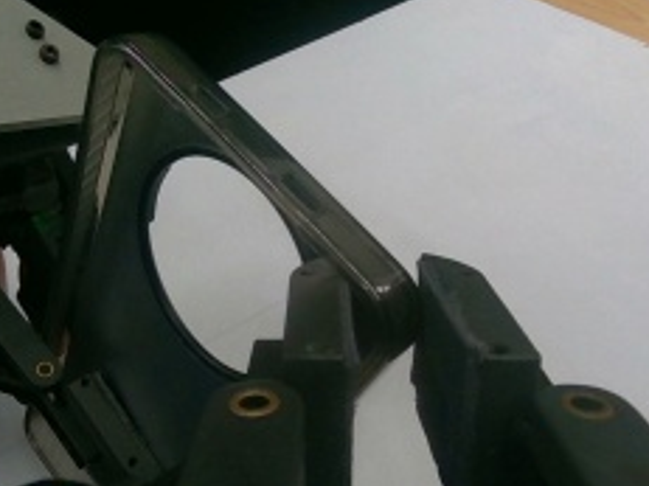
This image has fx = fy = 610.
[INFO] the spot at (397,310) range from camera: 9.6 cm
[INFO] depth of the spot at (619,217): 33.6 cm
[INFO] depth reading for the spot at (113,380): 17.0 cm
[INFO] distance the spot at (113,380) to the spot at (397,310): 10.6 cm
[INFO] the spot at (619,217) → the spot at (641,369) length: 9.9 cm
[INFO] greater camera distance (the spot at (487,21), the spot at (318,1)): the spot at (318,1)
